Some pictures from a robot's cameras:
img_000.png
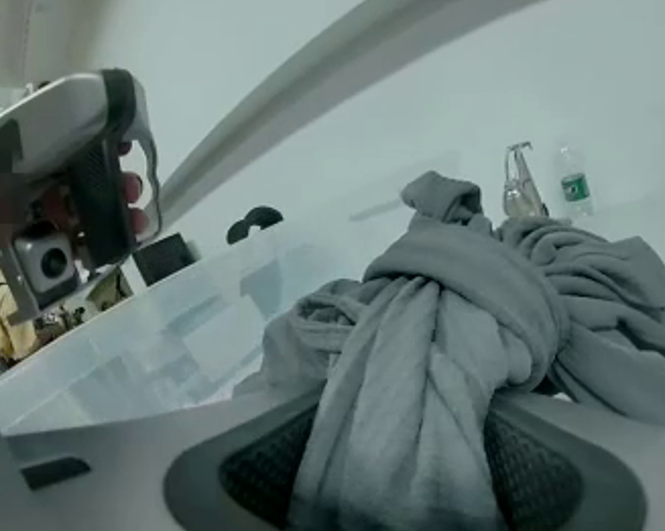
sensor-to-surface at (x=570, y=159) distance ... 590 millimeters
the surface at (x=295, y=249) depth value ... 708 millimeters
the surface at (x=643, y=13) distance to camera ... 328 millimeters
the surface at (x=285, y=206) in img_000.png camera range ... 1301 millimeters
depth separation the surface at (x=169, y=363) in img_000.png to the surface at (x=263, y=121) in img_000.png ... 658 millimeters
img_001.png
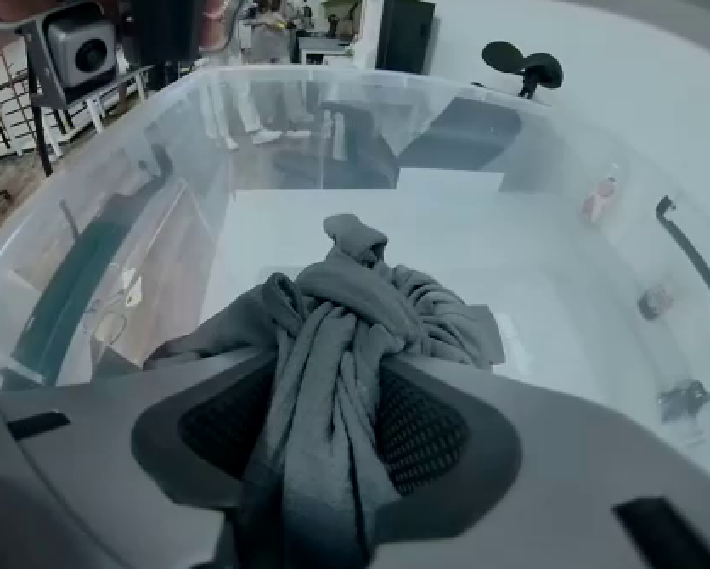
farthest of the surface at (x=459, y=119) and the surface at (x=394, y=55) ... the surface at (x=394, y=55)
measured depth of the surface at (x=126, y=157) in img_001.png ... 101 millimeters
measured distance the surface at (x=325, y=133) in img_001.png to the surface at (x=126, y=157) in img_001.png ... 204 millimeters
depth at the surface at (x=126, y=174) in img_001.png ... 105 millimeters
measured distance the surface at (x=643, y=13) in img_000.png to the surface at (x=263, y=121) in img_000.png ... 1281 millimeters
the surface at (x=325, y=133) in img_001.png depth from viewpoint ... 249 millimeters
